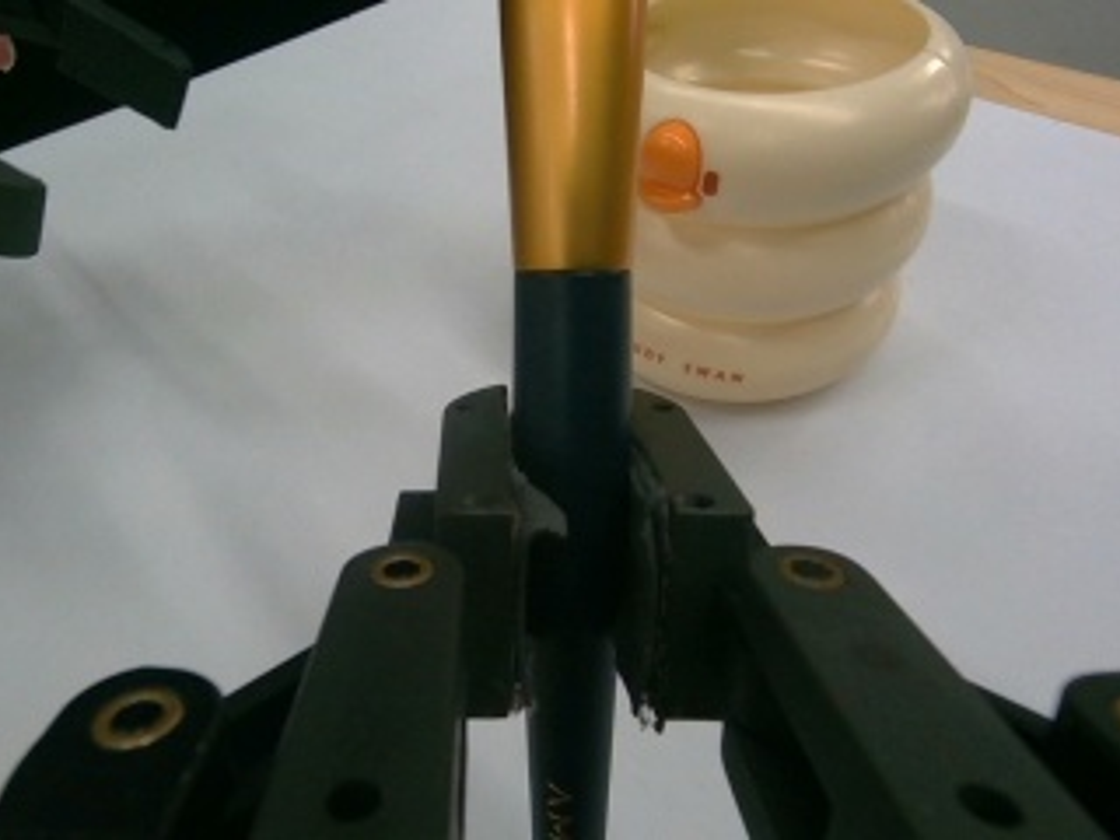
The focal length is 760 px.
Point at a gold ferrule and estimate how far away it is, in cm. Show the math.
Pixel: (568, 40)
Edges: (509, 134), (635, 134)
Size in pixels = 635 - 509 = 126 px
True size ≈ 1.1 cm
Distance from the camera = focal length · true size / size in pixels = 760 · 1.1 / 126 = 6.6 cm
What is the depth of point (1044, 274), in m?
0.267
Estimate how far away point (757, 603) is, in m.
0.066
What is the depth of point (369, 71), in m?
0.437
